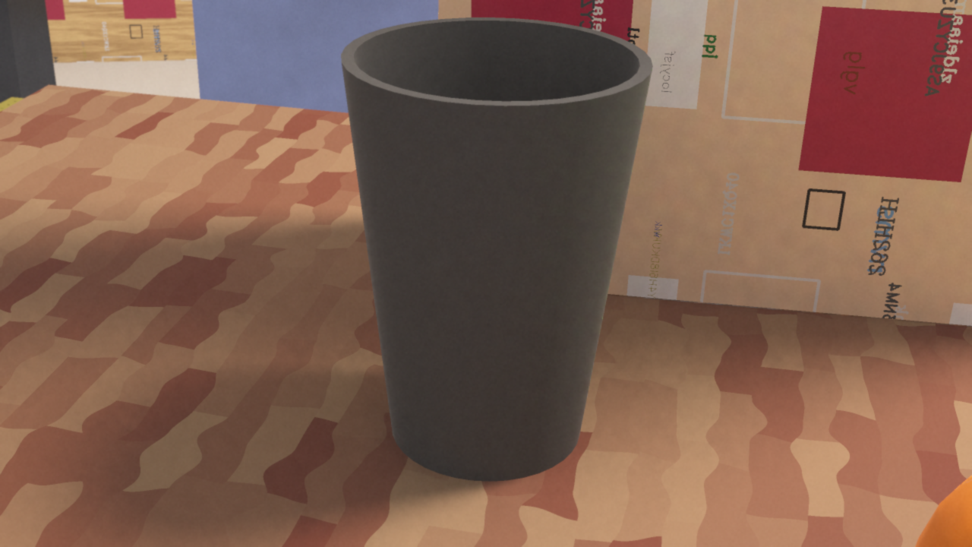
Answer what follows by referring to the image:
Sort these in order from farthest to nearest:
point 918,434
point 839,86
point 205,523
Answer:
point 839,86
point 918,434
point 205,523

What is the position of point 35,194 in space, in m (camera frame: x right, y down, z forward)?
(-0.174, -0.030, 0.471)

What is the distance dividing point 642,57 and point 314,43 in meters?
0.50

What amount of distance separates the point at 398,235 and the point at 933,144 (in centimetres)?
18.0

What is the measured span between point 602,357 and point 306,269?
0.11 metres

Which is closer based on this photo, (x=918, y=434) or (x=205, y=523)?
(x=205, y=523)

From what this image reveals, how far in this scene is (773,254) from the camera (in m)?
0.39

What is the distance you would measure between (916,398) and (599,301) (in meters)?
0.11

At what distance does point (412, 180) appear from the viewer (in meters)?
0.27

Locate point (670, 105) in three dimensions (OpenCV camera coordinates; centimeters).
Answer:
(5.7, -5.1, 37.5)

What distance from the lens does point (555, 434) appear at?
0.31 meters

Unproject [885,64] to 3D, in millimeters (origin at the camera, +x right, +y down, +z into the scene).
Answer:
(118, -62, 360)

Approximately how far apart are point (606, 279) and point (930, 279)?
0.14 metres

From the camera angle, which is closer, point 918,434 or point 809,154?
point 918,434

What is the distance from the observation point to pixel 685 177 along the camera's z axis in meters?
0.38

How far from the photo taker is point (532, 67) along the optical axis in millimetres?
321

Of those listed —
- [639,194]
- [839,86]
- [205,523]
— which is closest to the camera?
[205,523]

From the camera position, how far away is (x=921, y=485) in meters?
0.31

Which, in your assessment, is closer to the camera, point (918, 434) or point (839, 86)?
point (918, 434)

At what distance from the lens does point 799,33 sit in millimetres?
360

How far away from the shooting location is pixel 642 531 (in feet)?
0.96

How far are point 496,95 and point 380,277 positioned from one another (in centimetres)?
6.3

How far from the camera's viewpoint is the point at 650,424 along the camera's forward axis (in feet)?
1.10
